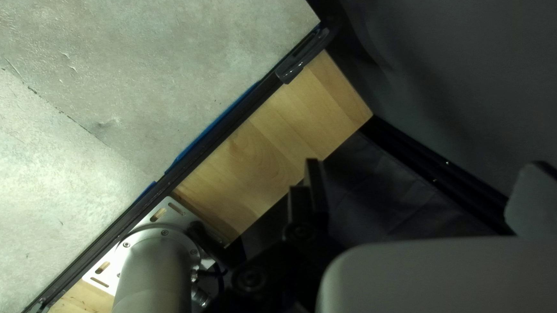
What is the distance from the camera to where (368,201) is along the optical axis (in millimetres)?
687

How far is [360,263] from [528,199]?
0.339 feet

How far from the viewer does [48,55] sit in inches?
15.07

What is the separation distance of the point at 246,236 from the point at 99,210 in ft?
0.805

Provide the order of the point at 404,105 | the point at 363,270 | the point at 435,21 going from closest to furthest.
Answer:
the point at 363,270
the point at 435,21
the point at 404,105

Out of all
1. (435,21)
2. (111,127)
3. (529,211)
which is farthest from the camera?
(111,127)

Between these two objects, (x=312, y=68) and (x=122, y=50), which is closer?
(x=122, y=50)

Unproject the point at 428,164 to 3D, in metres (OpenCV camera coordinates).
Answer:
(0.274, 0.015, 0.633)

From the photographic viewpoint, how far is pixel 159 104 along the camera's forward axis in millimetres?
433

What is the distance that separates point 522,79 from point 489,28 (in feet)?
0.188

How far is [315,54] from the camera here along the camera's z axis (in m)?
0.438

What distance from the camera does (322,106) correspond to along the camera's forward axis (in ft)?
1.610

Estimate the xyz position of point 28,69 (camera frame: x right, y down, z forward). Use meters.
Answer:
(-0.283, -0.098, 0.383)

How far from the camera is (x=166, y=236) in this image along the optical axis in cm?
48.7

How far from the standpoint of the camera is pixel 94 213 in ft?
1.536

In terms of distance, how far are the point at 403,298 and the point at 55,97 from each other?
45.1cm

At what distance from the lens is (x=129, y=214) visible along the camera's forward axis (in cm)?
47.3

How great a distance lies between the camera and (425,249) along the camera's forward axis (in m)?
0.080

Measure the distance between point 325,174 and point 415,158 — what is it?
225mm

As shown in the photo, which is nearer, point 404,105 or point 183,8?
point 183,8

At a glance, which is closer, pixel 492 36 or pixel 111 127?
pixel 492 36

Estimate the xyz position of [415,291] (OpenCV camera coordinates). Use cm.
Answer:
(2.8, 2.7, 7.0)

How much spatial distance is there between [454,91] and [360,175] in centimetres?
33.5
